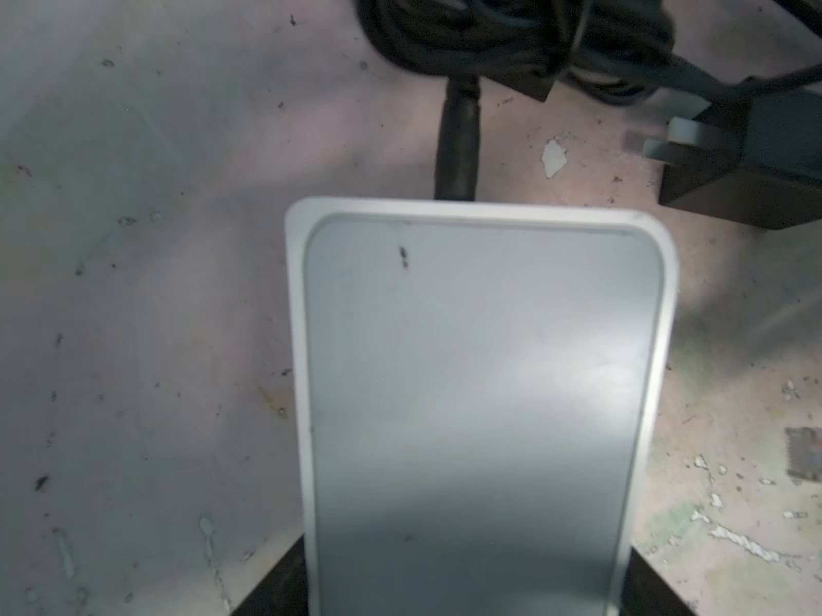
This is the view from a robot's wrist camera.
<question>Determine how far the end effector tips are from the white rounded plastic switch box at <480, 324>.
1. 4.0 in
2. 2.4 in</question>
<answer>2</answer>
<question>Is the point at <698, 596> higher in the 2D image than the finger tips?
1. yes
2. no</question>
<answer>2</answer>
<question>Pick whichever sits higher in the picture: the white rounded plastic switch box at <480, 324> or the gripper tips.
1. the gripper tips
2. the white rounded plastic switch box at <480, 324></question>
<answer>2</answer>
